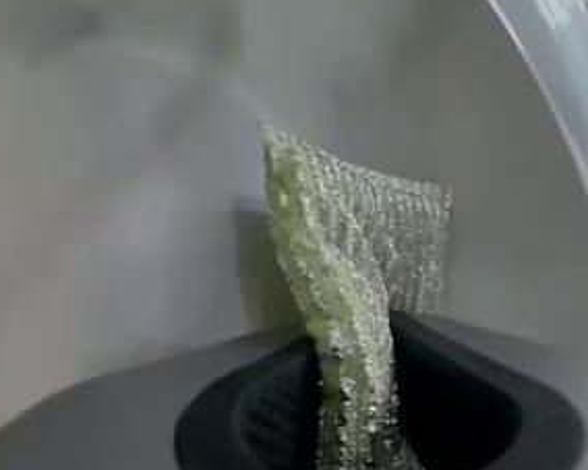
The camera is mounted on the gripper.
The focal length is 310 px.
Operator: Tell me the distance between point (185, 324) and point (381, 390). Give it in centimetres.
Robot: 7.4 centimetres
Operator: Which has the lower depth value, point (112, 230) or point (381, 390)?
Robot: Point (381, 390)
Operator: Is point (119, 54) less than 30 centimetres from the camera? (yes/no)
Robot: Yes
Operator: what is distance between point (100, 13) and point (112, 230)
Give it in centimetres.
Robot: 8.9 centimetres
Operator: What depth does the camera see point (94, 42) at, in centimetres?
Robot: 10.9 centimetres
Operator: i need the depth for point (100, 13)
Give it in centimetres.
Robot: 10.5 centimetres
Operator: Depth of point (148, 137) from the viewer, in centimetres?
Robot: 11.9 centimetres
